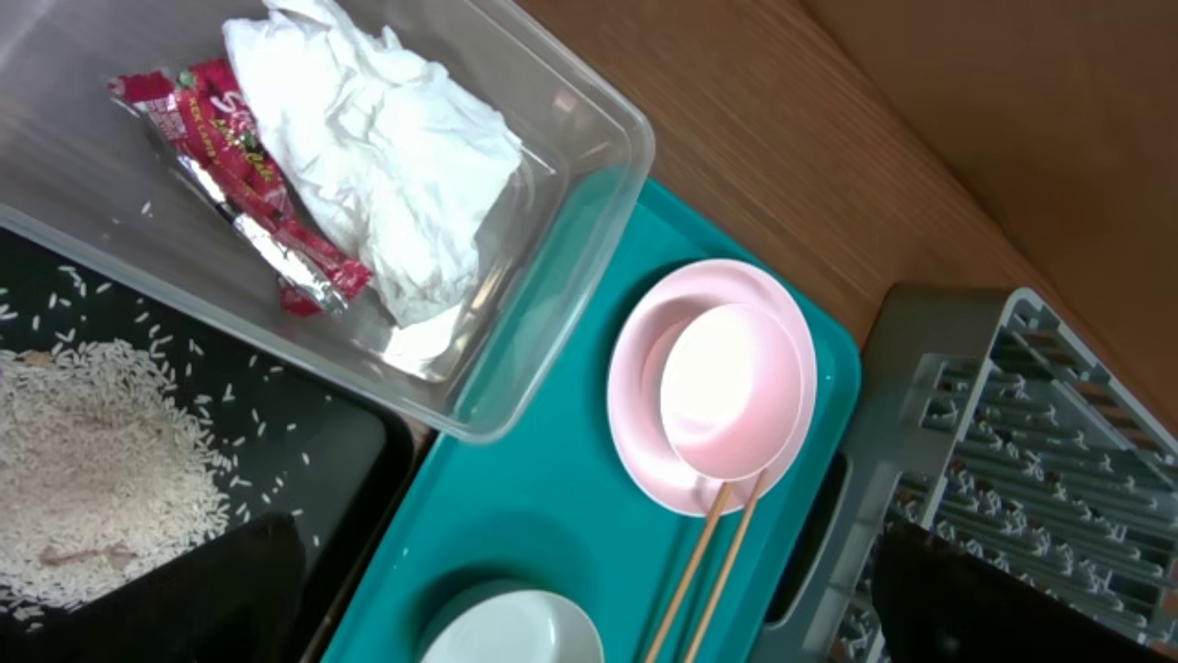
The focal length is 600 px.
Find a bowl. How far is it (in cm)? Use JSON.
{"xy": [512, 623], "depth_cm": 38.7}
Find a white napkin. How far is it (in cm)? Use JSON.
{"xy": [394, 150], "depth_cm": 31.9}
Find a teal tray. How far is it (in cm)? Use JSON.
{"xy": [525, 509], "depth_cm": 39.6}
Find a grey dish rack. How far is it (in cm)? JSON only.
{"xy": [1007, 452], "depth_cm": 53.1}
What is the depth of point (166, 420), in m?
0.308
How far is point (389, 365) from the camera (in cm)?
35.3
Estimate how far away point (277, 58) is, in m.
0.285
